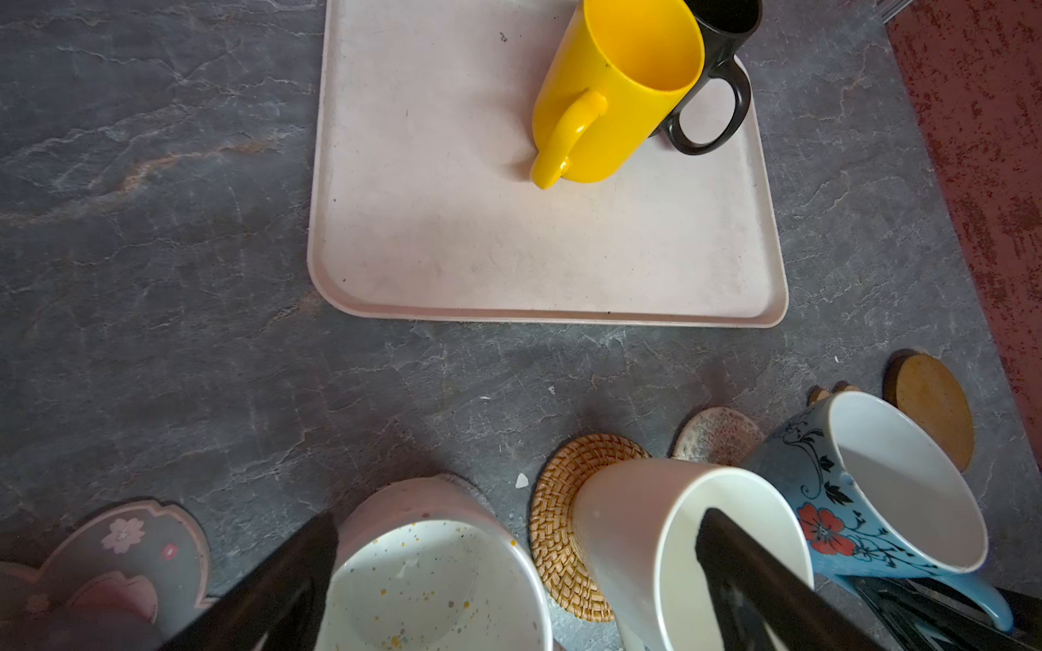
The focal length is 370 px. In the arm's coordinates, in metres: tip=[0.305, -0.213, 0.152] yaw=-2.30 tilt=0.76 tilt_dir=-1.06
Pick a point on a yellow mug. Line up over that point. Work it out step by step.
Yellow mug: pixel (631, 50)
Spot straight below the gripper: (445, 470)
Error right in the picture ≈ 0.109 m
Error up in the picture ≈ 0.258 m
Picture right, in the arm's axes = (cos(yaw), sin(yaw)) = (cos(-2.30), sin(-2.30)) = (-0.666, -0.746)
Picture up, in the arm's axes = (-sin(yaw), cos(yaw)) = (0.746, -0.666)
Move = error right × picture right + error up × picture up = 0.109 × (-0.666, -0.746) + 0.258 × (0.746, -0.666) = (0.120, -0.253) m
Goal = tip + move = (0.305, -0.213) + (0.120, -0.253) = (0.425, -0.466) m
Distance to move = √(0.120² + (-0.253)²) = 0.280 m
Lined up to begin with (within 0.02 m)? 0.280 ≥ 0.02, so no
